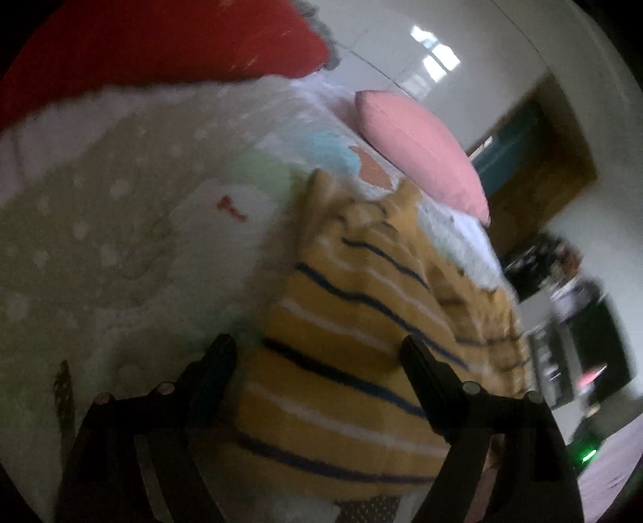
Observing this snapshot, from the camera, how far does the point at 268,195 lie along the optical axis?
201mm

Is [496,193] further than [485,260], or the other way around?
[496,193]

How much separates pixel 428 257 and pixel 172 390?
0.783ft

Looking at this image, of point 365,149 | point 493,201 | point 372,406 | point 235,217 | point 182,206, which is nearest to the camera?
point 372,406

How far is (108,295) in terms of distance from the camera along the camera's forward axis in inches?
3.44

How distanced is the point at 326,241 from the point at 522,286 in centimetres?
243.2

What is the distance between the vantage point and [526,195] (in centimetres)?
209.6

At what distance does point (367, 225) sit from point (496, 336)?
260 mm

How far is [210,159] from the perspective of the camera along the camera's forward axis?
0.582ft

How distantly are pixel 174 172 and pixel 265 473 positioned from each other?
0.188m

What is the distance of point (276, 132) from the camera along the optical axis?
10.69 inches

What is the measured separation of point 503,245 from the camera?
2.148 metres

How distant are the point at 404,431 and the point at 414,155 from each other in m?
0.500

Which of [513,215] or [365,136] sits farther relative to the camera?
[513,215]

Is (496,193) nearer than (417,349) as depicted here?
No

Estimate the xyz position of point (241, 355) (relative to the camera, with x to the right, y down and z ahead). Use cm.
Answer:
(-4.0, 4.2, 11.8)

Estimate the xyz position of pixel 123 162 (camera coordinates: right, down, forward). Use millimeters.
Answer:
(-138, -77, 122)

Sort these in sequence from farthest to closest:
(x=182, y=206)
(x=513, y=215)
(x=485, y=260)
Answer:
1. (x=513, y=215)
2. (x=485, y=260)
3. (x=182, y=206)

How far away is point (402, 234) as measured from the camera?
20.6 cm

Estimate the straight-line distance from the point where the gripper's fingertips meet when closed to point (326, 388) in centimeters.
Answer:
3.6

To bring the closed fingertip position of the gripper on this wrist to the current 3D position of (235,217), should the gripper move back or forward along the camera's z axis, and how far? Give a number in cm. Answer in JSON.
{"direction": "forward", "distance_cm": 3.4}

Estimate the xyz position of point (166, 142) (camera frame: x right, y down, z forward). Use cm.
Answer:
(-12.4, -10.6, 15.5)

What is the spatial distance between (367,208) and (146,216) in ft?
0.481

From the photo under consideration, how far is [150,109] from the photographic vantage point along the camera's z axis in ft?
0.517

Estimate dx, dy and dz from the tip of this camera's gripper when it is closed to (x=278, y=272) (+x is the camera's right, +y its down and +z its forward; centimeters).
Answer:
(-2.6, -3.5, 3.3)

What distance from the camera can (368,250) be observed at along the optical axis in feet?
0.504

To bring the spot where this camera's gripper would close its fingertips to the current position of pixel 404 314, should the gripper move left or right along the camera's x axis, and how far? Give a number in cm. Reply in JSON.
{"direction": "right", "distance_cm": 5.0}
